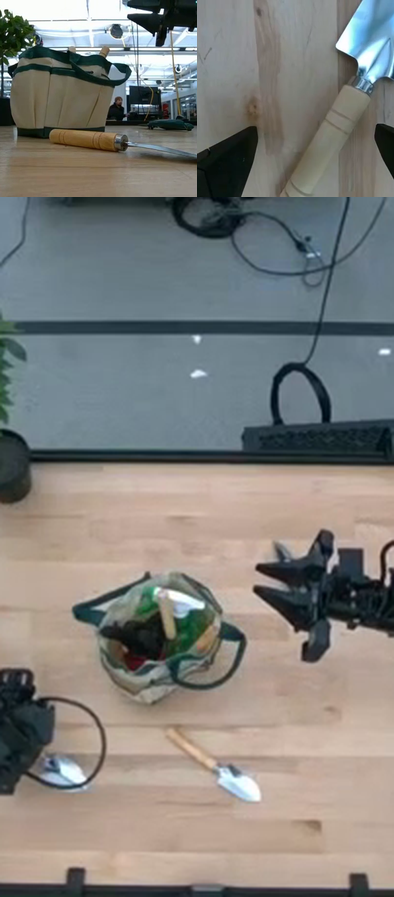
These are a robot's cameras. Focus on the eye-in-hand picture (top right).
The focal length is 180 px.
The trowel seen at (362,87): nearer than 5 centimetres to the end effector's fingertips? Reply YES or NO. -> YES.
